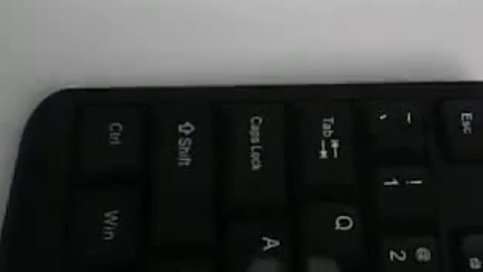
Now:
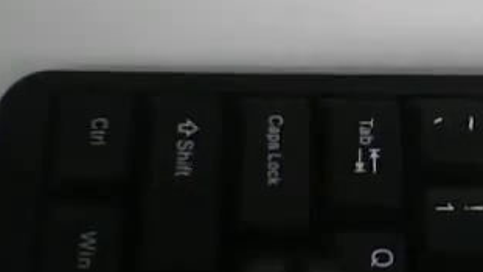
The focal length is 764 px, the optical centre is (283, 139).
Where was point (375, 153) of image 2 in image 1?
[335, 143]
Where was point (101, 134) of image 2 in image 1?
[117, 135]
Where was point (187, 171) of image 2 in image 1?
[187, 162]
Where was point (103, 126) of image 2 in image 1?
[118, 129]
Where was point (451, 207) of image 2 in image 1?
[395, 182]
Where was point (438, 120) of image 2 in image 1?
[383, 116]
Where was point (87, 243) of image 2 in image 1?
[110, 220]
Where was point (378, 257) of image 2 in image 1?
[340, 222]
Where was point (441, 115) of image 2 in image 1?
[385, 112]
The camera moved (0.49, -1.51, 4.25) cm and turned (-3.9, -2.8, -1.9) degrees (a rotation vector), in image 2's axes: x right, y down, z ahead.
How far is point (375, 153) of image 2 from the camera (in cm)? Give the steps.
Match in image 1: (335, 143)
Lens distortion: small
Corrected for the turn = (335, 143) rotated by (3.9, 2.8, 1.9) degrees = (374, 93)
Parallax in y = 93 − 153 = -60 px
Pixels from centre = 93 − 139 = -46 px
Depth = (focal length × move down − pixels from centre × move ahead) / parallax = (764 × (-1.51) − (-46) × 4.25) / (-60) = (-1153.64 − (-195.5)) / (-60) = -958.14 / (-60) = 16.0 cm
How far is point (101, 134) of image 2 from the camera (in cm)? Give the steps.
Match in image 1: (117, 135)
Lens distortion: small
Corrected for the turn = (117, 135) rotated by (3.9, 2.8, 1.9) degrees = (156, 78)
Parallax in y = 78 − 134 = -56 px
Pixels from centre = 78 − 139 = -61 px
Depth = (focal length × move down − pixels from centre × move ahead) / parallax = (764 × (-1.51) − (-61) × 4.25) / (-56) = (-1153.64 − (-259.25)) / (-56) = -894.39 / (-56) = 16.0 cm
